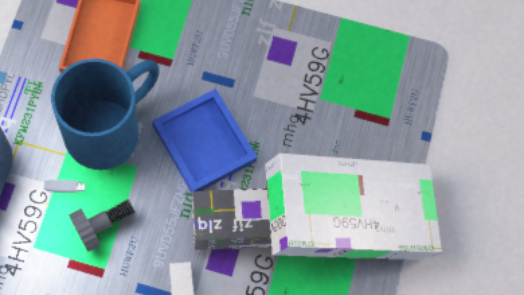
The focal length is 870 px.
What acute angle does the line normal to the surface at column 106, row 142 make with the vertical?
~90°.
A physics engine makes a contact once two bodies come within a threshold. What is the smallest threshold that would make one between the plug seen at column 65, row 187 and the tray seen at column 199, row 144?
~8.4 centimetres.
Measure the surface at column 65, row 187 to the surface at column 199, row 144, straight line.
~13.4 centimetres.
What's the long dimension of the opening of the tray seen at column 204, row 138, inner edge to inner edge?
~6.7 centimetres.
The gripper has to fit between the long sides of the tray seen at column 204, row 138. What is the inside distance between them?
~5.7 centimetres.
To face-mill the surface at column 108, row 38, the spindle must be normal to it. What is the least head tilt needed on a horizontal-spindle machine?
~90°.
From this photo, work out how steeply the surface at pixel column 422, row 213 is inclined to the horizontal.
~19°.
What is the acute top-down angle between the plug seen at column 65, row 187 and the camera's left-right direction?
~0°.
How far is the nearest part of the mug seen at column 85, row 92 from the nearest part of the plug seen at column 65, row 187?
~1.6 centimetres.
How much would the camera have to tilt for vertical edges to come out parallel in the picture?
~70°.
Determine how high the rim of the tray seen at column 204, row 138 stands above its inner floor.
~0.8 centimetres.
